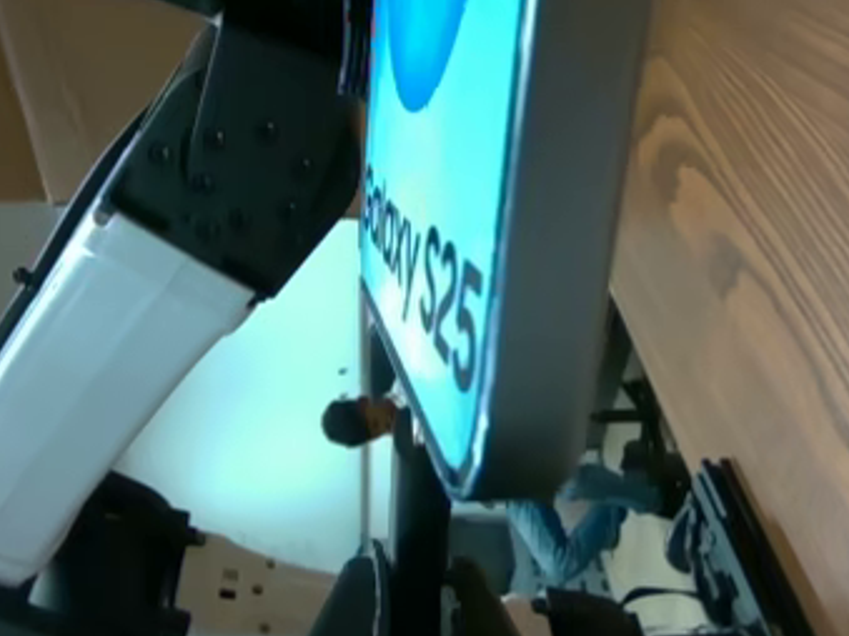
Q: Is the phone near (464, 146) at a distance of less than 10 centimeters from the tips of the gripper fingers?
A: yes
